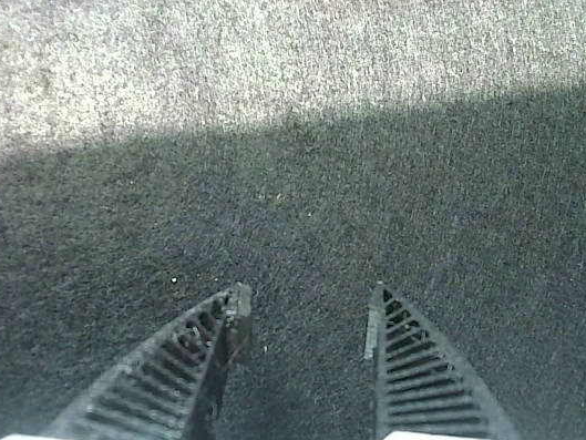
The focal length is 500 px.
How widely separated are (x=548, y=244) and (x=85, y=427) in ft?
0.55

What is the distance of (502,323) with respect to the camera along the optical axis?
17.9 cm

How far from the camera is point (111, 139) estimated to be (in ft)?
0.52

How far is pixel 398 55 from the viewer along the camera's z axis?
0.19 meters

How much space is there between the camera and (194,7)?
0.17m

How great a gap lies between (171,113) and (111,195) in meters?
0.03

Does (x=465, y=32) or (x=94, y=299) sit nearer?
(x=94, y=299)

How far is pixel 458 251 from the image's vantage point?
18.0 centimetres

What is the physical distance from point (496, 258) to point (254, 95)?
103mm

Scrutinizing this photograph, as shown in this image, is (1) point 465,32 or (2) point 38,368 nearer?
(2) point 38,368

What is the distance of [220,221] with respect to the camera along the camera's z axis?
0.536ft

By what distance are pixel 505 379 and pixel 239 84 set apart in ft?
0.44

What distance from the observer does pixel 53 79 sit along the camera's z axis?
15.7cm

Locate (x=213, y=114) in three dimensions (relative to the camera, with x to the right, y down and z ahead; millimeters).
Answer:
(-27, -35, 168)

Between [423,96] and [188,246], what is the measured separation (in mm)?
100

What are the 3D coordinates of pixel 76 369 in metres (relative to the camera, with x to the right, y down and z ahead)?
(-0.065, 0.045, 0.147)

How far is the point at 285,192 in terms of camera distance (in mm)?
170

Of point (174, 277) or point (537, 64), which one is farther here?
point (537, 64)

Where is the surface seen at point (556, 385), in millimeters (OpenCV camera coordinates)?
(91, 57, 180)

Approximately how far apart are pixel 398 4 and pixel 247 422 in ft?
0.51

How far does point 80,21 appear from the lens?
0.16 metres
